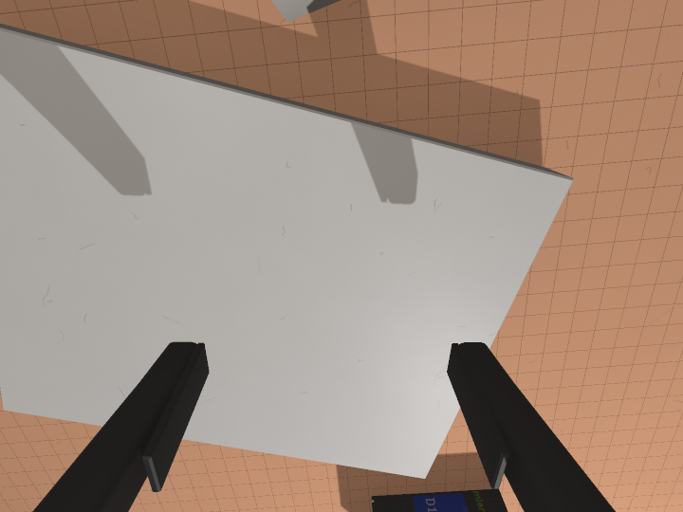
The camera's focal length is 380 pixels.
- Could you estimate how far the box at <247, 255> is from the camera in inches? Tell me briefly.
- I'd say 6.0 inches.
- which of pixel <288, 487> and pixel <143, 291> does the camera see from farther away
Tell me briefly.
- That would be pixel <288, 487>.
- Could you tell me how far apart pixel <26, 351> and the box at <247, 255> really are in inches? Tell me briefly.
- Approximately 4.5 inches.
